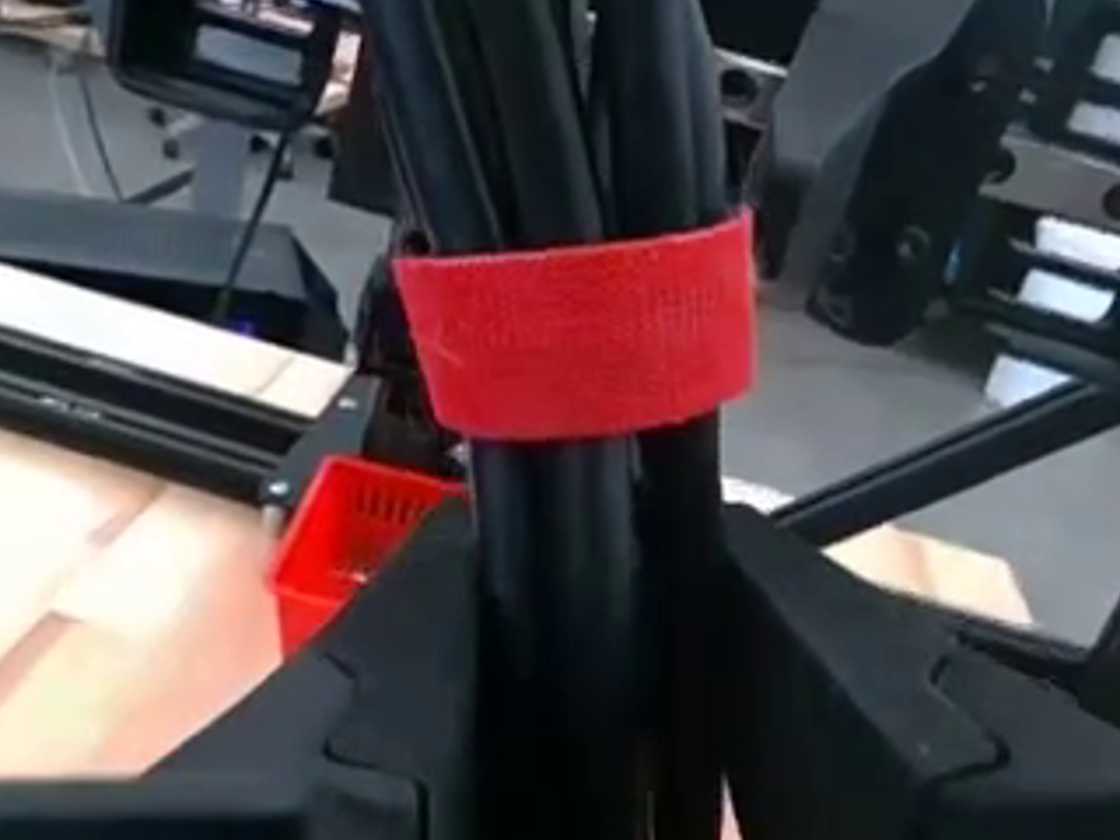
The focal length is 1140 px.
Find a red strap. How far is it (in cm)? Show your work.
Position in the image: (572, 330)
Edge pixels: (573, 248), (599, 438)
Apparent span = sqrt((599 - 573)**2 + (438 - 248)**2) = 192 px
Actual span ~ 1.4 cm
Depth = focal length * actual span / apparent span = 1140 * 1.4 / 192 = 8.3 cm
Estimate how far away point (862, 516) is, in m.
0.515
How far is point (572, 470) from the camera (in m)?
0.084
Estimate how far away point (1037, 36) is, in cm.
15.6
